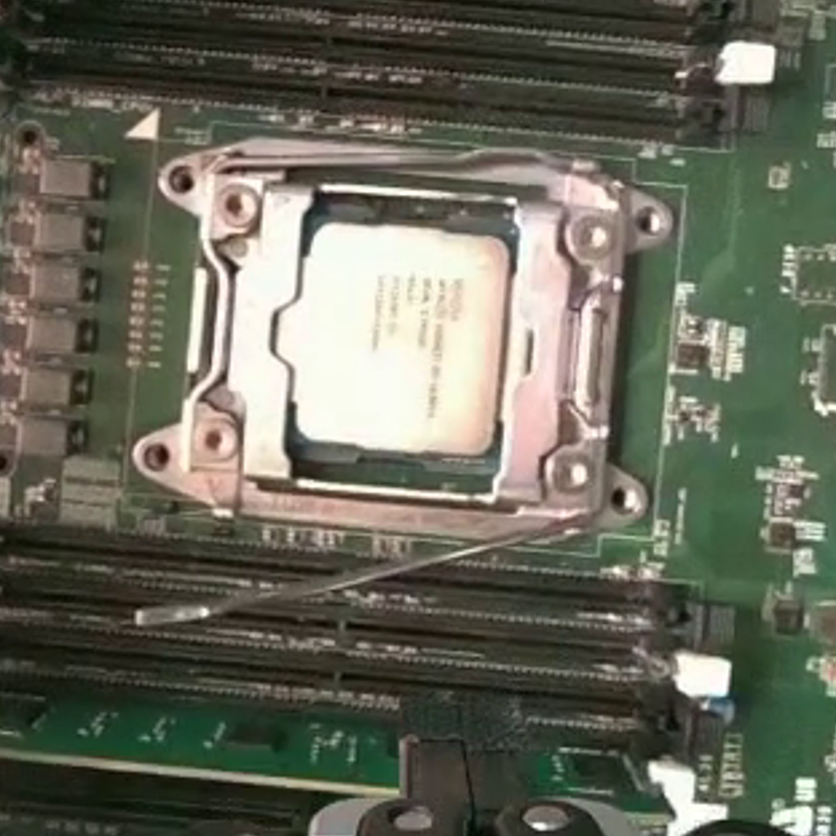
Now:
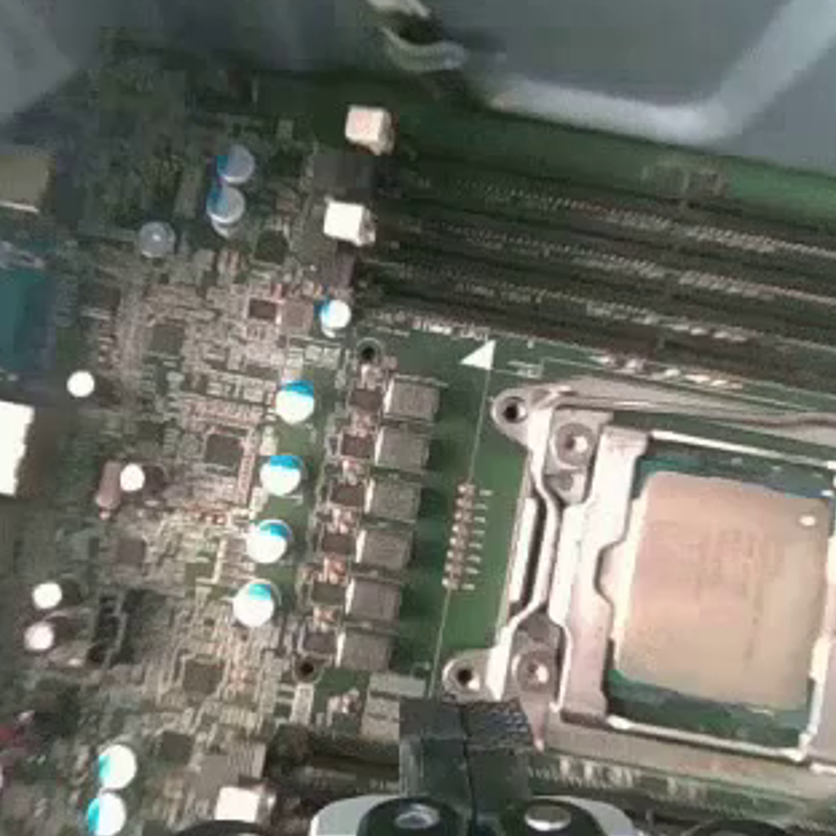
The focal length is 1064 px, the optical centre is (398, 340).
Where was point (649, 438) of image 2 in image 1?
[316, 191]
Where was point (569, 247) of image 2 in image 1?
[229, 2]
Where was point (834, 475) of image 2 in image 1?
[512, 211]
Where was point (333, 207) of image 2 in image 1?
out of view
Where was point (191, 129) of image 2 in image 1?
out of view
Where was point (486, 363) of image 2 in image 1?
[152, 133]
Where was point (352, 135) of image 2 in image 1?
out of view
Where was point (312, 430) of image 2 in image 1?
out of view
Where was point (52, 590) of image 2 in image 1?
out of view
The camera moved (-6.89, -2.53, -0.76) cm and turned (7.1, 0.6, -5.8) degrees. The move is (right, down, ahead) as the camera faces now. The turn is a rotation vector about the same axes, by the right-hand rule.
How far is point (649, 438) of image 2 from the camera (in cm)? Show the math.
Match in image 1: (316, 191)
Lens distortion: small
With the camera's turn undone = (316, 191) rotated by (-7.1, -0.6, 5.8) degrees = (314, 316)
Shift in x = 314 − 649 = -335 px
Pixels from centre = 314 − 398 = -84 px
Depth = (focal length × move right − pixels from centre × move ahead) / shift = (1064 × (-6.89) − (-84) × (-0.76)) / (-335) = (-7330.96 − 63.84) / (-335) = -7394.8 / (-335) = 22.1 cm
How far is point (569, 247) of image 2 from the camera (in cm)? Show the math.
Match in image 1: (229, 2)
Lens distortion: small
With the camera's turn undone = (229, 2) rotated by (-7.1, -0.6, 5.8) degrees = (251, 127)
Shift in x = 251 − 569 = -318 px
Pixels from centre = 251 − 398 = -147 px
Depth = (focal length × move right − pixels from centre × move ahead) / shift = (1064 × (-6.89) − (-147) × (-0.76)) / (-318) = (-7330.96 − 111.72) / (-318) = -7442.68 / (-318) = 23.4 cm
